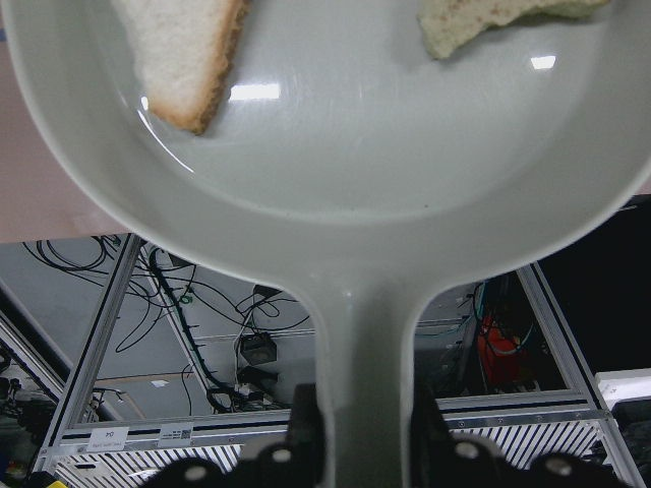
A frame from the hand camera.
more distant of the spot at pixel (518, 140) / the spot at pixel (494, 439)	spot at pixel (494, 439)
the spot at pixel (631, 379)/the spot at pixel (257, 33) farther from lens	spot at pixel (631, 379)
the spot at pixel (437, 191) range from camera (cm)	19.4
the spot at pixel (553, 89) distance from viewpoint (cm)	18.5
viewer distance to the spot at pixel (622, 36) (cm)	17.1
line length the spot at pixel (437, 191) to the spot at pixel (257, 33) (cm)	9.5
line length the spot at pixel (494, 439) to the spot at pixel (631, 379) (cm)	31.8
